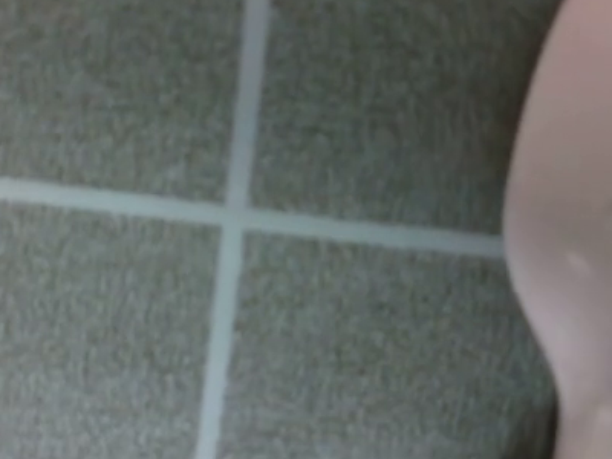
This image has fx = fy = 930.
By my estimate, the surface at 222,187 is 117 mm from the camera.
The range from the camera to the surface at 292,421 is 124 mm.
From the viewpoint of this photo, the surface at 19,421 is 122 mm away.
Looking through the camera, the surface at 257,25 is about 113 mm away.
The surface at 406,118 is at a depth of 117 mm.
The estimated depth of the surface at 71,265 from the camera is 118 mm.
